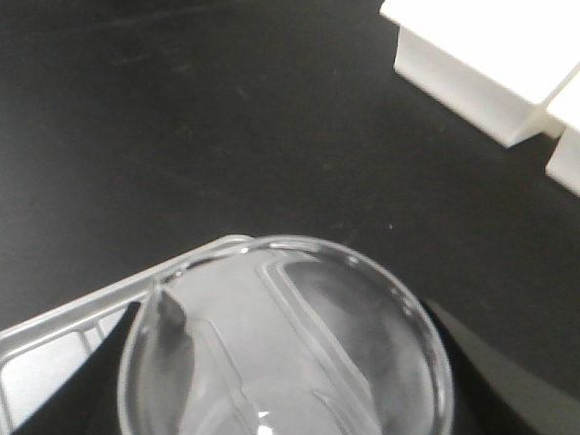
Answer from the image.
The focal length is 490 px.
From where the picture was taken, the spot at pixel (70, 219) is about 28 cm away.
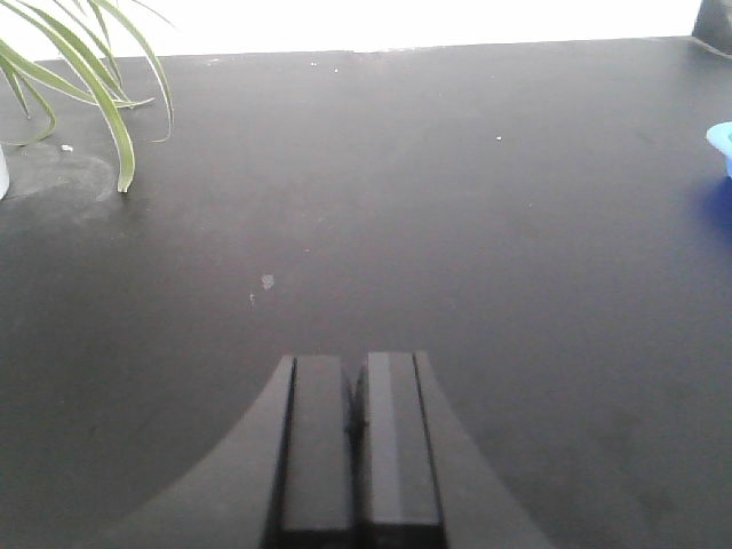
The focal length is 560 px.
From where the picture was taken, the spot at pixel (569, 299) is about 34 cm away.
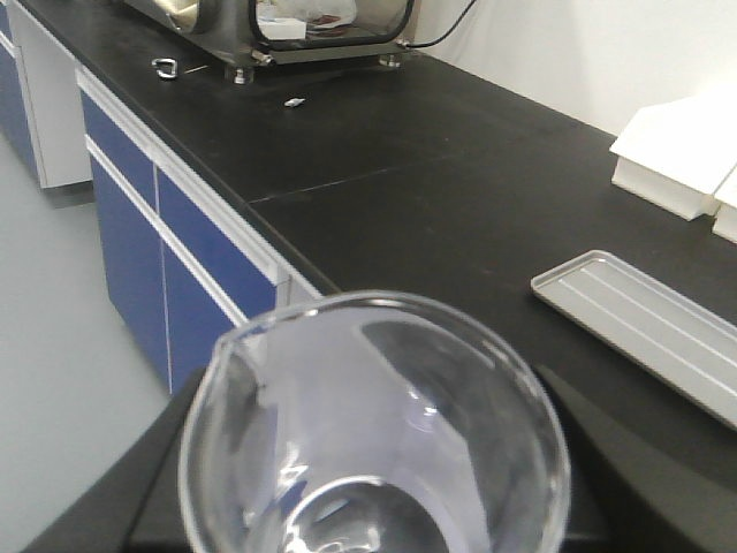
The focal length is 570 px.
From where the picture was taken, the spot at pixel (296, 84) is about 112 cm away.
